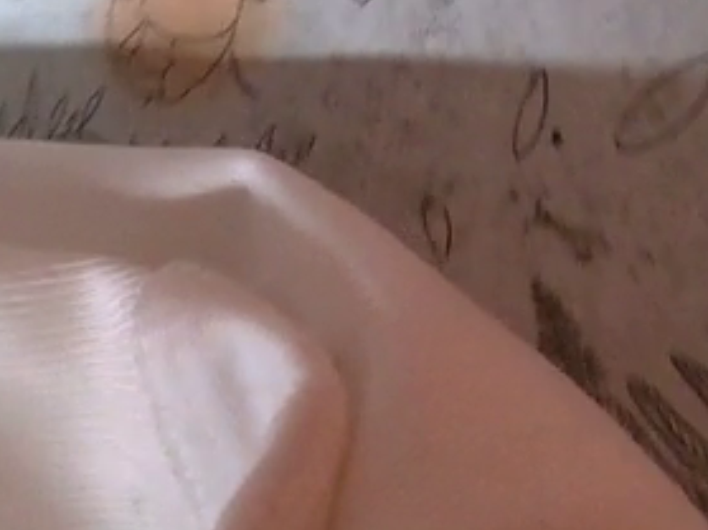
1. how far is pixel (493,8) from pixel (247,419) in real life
0.049 meters
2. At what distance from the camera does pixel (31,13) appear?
0.123 meters
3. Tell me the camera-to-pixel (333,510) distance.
0.090 meters
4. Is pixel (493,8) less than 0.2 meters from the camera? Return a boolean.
true
